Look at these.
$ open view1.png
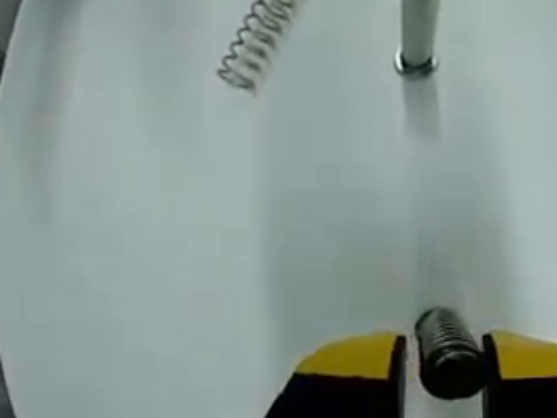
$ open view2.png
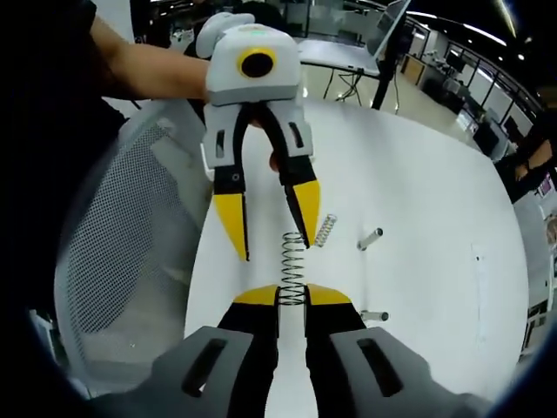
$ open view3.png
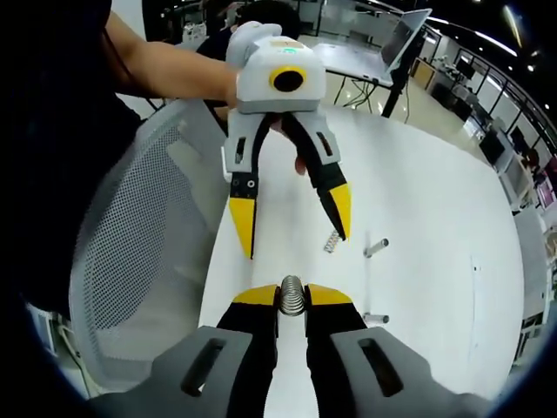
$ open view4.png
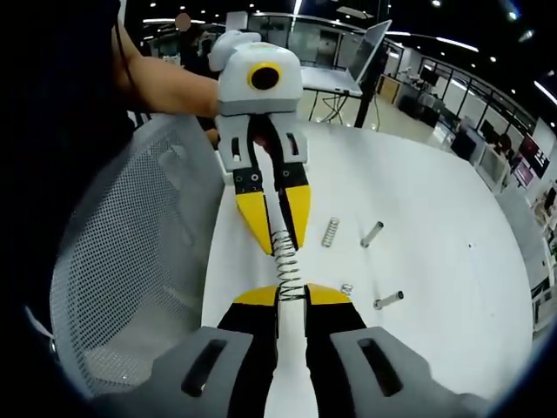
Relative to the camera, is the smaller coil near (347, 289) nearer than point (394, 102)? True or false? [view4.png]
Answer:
True.
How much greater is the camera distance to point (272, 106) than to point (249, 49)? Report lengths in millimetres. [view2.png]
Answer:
55 mm.
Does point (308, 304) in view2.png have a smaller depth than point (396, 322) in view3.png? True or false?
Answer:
True.
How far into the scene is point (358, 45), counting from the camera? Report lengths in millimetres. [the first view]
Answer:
155 mm.
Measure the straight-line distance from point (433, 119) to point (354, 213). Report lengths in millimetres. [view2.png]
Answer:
3586 mm.
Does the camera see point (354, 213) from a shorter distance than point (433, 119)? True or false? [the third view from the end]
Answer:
True.
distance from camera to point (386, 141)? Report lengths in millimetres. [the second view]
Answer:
402 mm.
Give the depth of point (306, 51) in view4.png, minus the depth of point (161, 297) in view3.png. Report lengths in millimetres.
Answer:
3708 mm.
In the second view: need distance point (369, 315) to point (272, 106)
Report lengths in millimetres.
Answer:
256 mm.
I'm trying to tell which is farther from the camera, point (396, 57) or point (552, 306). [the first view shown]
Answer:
Point (396, 57).
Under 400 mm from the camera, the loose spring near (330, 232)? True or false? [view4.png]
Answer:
True.
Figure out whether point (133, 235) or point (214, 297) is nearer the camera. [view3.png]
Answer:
Point (133, 235).
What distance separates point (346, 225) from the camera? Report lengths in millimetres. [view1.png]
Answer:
148 mm.
